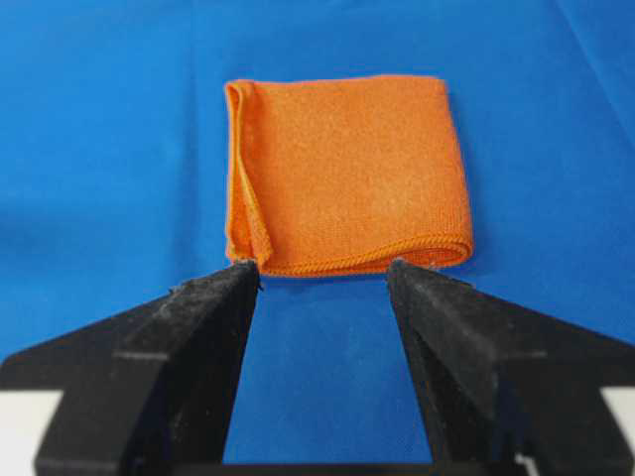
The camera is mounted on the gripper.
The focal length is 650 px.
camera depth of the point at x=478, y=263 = 35.7 cm
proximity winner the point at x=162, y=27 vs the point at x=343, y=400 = the point at x=343, y=400
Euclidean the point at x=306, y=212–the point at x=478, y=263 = 10.3 cm
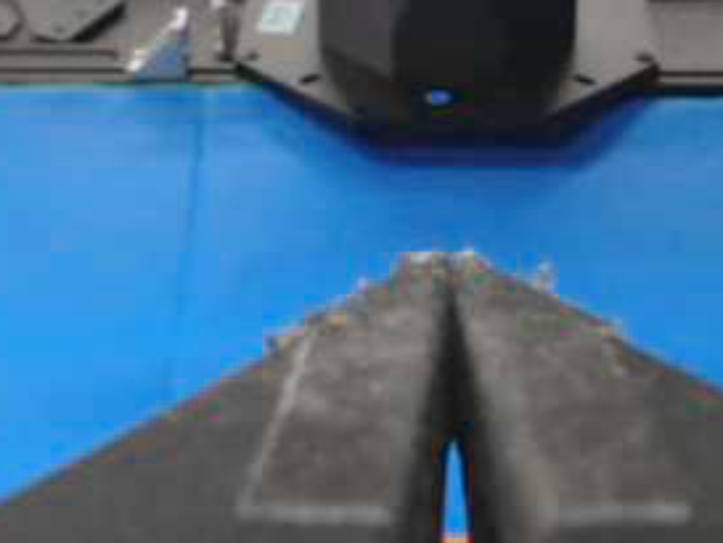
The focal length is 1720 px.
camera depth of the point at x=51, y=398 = 59.5 cm
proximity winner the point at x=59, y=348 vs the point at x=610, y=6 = the point at x=59, y=348
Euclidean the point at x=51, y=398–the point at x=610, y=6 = 33.2 cm
